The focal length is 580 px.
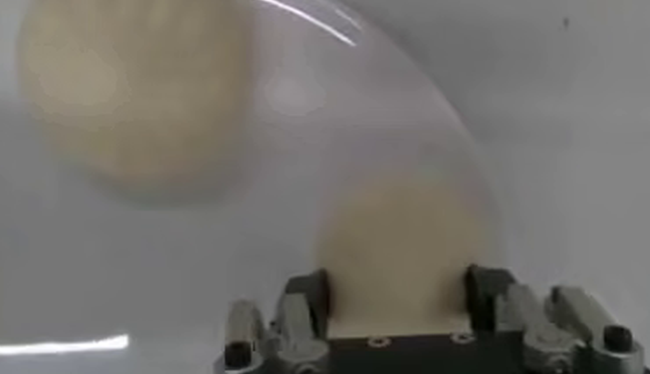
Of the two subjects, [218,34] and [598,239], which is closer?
[218,34]

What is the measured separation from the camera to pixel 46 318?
0.265 m

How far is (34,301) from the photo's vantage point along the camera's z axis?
264 mm

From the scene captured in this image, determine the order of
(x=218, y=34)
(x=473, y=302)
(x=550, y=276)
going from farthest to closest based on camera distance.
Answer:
(x=550, y=276), (x=218, y=34), (x=473, y=302)

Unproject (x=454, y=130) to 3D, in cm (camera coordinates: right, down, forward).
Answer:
(6.2, -2.7, 27.3)

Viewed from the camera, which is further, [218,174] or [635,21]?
[635,21]

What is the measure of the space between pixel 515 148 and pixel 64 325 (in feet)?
0.733

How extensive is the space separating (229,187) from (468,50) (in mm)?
133

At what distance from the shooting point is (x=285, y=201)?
0.269 meters

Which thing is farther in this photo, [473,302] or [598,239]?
[598,239]

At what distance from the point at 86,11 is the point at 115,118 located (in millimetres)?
46

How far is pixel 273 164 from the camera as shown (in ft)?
0.879

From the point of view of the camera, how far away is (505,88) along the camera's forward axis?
284 mm

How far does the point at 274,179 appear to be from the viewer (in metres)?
0.268

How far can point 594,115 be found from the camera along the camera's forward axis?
11.62 inches

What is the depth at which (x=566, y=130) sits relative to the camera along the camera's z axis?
11.48 inches

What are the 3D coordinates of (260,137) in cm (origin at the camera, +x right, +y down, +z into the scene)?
(-2.8, -2.3, 26.6)

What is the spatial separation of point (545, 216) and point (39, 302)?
23.8cm

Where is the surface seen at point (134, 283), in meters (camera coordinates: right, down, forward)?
(-0.083, 0.042, 0.267)

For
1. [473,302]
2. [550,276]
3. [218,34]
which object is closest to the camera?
[473,302]

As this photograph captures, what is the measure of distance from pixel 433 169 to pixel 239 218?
0.092 metres

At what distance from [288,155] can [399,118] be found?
0.055m

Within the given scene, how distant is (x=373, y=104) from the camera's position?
27.1 centimetres
